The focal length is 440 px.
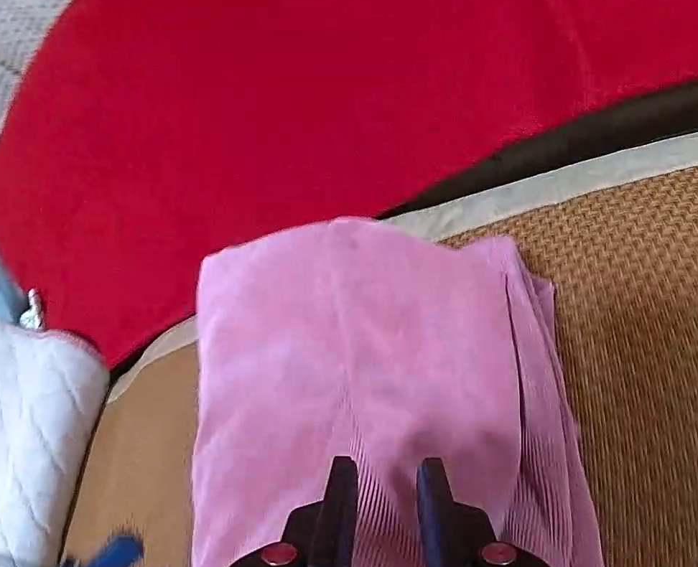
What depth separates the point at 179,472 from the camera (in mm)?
350

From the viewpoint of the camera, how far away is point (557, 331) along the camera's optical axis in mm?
206

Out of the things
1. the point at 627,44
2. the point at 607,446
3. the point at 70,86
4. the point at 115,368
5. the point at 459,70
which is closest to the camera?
the point at 607,446

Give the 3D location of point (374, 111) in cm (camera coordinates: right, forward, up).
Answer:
(2.0, 35.8, 14.8)

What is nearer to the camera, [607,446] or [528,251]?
[607,446]

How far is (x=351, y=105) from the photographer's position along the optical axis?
36.5 cm

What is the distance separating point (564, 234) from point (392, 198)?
175mm

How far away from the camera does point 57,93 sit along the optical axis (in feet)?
1.68

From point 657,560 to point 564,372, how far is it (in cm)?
10.1

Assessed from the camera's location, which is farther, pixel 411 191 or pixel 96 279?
pixel 96 279

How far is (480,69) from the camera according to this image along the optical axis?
30.0 centimetres

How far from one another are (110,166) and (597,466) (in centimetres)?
61.3

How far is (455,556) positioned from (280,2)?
0.43m

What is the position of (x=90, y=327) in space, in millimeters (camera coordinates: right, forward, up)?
(-453, 677, -62)

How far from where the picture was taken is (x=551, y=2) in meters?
0.25

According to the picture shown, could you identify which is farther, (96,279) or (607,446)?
(96,279)

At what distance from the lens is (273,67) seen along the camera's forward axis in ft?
1.25

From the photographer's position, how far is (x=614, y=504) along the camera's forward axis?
14.2cm

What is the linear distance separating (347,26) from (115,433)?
546 millimetres

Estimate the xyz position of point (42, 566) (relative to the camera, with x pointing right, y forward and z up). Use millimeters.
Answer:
(-477, 440, -397)

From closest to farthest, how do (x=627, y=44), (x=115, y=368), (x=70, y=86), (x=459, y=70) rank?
(x=627, y=44) < (x=459, y=70) < (x=70, y=86) < (x=115, y=368)

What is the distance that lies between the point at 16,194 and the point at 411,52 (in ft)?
2.41

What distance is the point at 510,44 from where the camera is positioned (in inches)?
10.99
